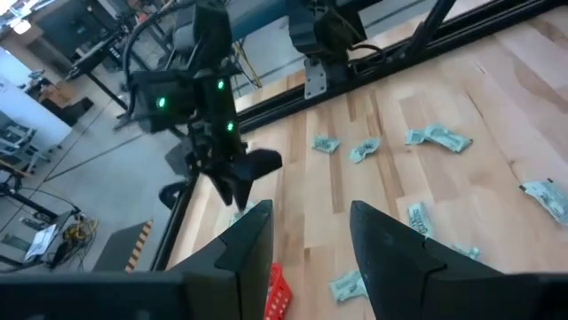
**Question:** I need the actual distance from pixel (252, 137) to pixel (462, 160), not the on-screen one.
**Answer:** Estimated: 41.3 centimeters.

**Question:** Tell me how far it is between pixel (340, 44) and pixel (33, 236).
**Answer:** Roughly 343.6 centimeters in a straight line.

**Question:** From the camera's viewpoint, is pixel (109, 156) closer in than pixel (252, 137)?
**Answer:** no

**Question:** How far is pixel (462, 160) from where the picture was taken?
**Answer:** The depth is 36.1 centimeters.

**Question:** What's the depth of pixel (33, 236) in this frame?
**Answer:** It's roughly 269.7 centimeters from the lens.

**Question:** Pixel (203, 181) or pixel (340, 44): which one is nearer the camera?
**Answer:** Pixel (340, 44), it seems.

**Question:** Pixel (53, 140) — depth?
**Answer:** The camera is 430.2 centimeters from pixel (53, 140).

